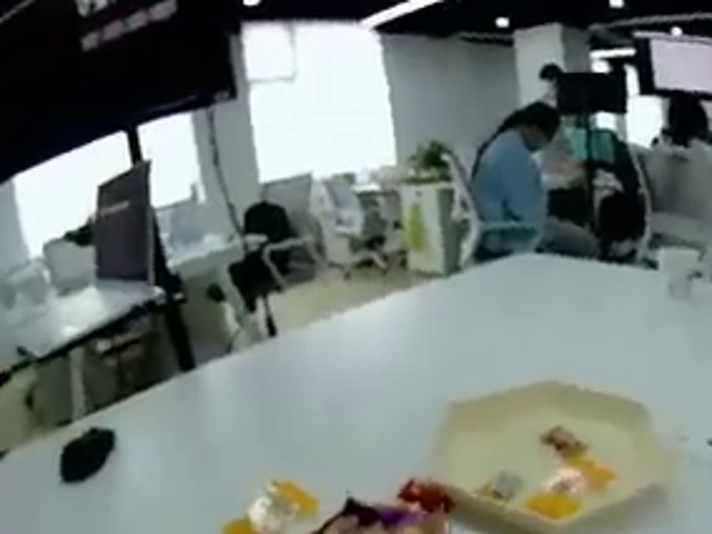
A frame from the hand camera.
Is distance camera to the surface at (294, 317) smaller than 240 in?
yes
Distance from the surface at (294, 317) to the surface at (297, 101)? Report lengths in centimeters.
approximately 267.5 cm
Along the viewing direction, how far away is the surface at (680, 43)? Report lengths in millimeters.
approximately 2210 mm
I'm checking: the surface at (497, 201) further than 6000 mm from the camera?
no
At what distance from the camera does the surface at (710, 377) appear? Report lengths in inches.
approximately 20.3 in
